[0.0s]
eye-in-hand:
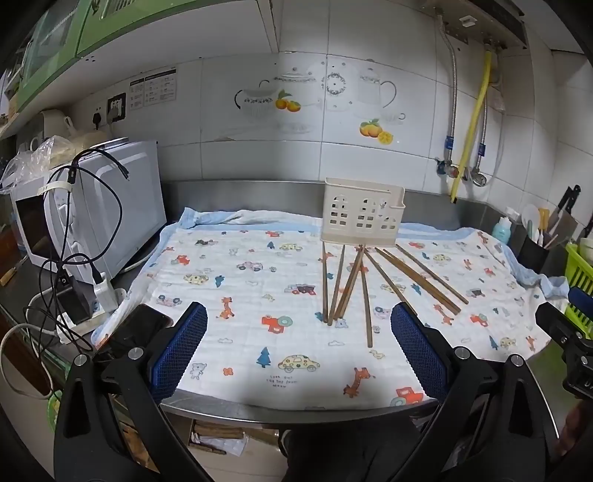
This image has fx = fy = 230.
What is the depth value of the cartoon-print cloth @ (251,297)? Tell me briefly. About 37.1 centimetres from the camera.
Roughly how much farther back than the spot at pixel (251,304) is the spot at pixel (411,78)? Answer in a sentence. That's about 11.3 centimetres.
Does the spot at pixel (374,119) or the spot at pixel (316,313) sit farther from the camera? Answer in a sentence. The spot at pixel (374,119) is deeper.
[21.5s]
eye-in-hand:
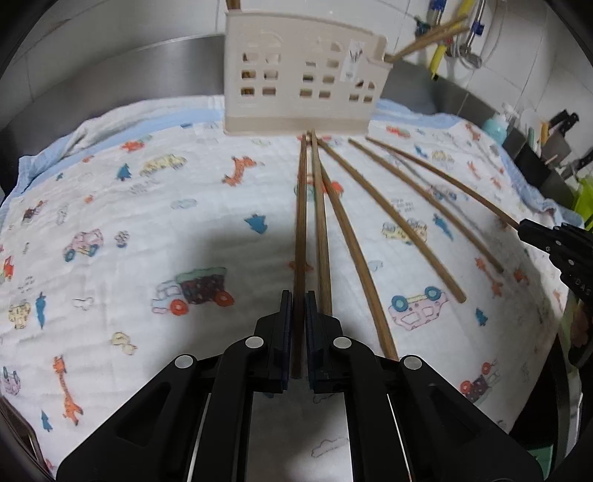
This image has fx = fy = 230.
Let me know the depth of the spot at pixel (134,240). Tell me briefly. About 14.0 centimetres from the camera.
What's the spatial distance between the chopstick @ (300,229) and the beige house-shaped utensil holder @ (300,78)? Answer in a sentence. It's about 16.1 centimetres.
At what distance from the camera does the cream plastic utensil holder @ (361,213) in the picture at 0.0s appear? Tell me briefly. Somewhere near 50.4 centimetres.
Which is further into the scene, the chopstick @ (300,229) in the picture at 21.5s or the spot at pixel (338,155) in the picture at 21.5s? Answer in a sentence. The spot at pixel (338,155) in the picture at 21.5s is further.
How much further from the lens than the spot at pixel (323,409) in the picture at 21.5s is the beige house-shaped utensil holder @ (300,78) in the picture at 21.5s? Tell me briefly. About 9.3 centimetres.
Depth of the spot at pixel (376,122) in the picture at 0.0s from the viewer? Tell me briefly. Depth: 54.0 centimetres.
